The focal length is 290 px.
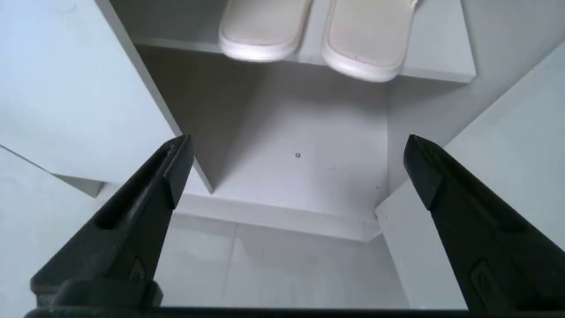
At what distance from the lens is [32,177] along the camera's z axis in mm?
508

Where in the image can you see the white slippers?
(264,32)
